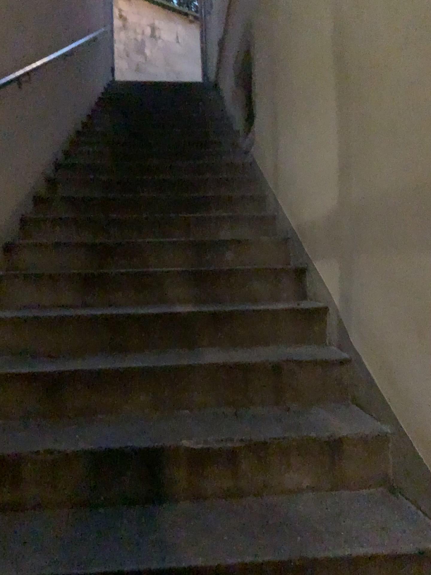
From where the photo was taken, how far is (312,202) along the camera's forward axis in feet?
7.91

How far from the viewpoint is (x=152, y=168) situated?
4.12 metres

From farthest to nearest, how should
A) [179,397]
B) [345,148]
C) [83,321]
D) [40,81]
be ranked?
[40,81] → [83,321] → [345,148] → [179,397]

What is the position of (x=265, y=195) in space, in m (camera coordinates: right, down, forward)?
(0.38, -0.64, 3.60)

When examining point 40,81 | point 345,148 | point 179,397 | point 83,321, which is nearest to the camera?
point 179,397

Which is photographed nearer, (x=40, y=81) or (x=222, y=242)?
(x=222, y=242)

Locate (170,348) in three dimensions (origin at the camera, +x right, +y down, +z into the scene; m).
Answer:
(-0.19, 0.29, 2.05)

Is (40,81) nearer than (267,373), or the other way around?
(267,373)

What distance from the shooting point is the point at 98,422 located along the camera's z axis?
1.68 meters

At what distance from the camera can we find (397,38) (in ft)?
4.65

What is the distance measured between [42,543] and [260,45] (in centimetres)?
345

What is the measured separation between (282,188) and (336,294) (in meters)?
1.17

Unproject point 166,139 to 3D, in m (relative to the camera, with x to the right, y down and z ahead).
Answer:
(-0.48, -1.42, 4.79)

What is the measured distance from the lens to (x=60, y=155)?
13.9 feet

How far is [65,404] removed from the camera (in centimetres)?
175

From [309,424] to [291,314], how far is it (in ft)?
2.26

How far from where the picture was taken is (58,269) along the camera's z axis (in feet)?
8.34

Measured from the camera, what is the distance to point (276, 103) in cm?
311

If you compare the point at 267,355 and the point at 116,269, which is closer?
the point at 267,355

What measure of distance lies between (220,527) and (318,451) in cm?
40

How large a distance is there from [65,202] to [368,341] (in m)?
2.53

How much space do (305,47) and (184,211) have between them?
1.37 metres

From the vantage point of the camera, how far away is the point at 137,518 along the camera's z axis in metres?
1.35
